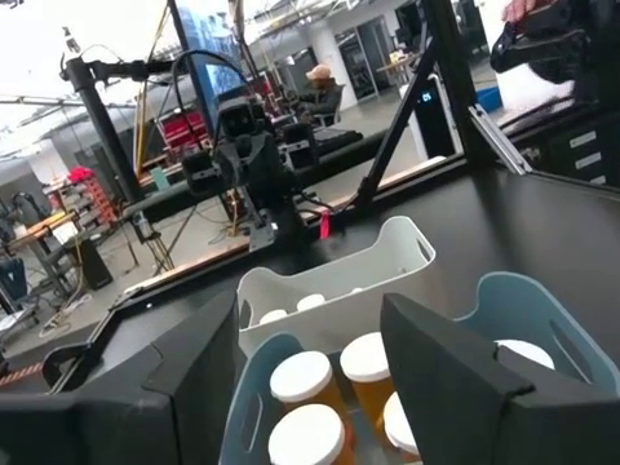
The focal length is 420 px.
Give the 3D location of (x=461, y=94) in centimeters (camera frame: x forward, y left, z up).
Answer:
(70.9, -24.7, 22.6)

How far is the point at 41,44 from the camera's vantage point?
318.7cm

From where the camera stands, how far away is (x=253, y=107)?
1.787 ft

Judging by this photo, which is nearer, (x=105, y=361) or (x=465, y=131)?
(x=105, y=361)

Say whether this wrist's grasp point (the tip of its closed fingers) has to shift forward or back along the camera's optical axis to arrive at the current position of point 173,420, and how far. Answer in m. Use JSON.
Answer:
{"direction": "back", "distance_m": 0.054}

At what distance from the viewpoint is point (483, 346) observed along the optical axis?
7.7 centimetres

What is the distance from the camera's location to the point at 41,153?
11.500 ft

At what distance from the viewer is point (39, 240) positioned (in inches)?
126.62

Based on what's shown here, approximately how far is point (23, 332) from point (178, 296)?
299.8 centimetres

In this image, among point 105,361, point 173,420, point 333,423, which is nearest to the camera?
point 173,420

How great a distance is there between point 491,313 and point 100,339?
1.555ft

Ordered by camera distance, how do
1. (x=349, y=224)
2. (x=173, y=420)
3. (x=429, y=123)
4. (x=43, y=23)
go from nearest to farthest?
1. (x=173, y=420)
2. (x=349, y=224)
3. (x=429, y=123)
4. (x=43, y=23)

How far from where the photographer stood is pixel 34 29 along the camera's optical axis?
3.120 metres

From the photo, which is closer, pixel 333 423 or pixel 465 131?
pixel 333 423

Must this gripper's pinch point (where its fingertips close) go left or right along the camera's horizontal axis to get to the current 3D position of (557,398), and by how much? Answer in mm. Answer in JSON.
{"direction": "right", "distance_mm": 33}

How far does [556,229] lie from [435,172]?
0.720ft

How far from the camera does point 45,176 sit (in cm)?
356.5

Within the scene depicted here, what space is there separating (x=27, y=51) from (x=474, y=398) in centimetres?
414.7

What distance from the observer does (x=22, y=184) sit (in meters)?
3.435

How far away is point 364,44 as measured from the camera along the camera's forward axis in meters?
3.457

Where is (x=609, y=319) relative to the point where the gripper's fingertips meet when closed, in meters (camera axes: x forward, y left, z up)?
(0.171, -0.189, -0.035)

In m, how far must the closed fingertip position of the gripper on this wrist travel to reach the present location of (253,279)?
0.315

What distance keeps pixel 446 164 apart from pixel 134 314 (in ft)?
1.570

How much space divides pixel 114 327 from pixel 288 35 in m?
3.334

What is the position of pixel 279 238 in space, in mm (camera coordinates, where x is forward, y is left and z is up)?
(584, 44, -8)

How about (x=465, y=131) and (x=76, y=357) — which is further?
(x=465, y=131)

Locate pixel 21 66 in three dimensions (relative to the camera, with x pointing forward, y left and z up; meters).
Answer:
(3.205, 2.359, 1.360)
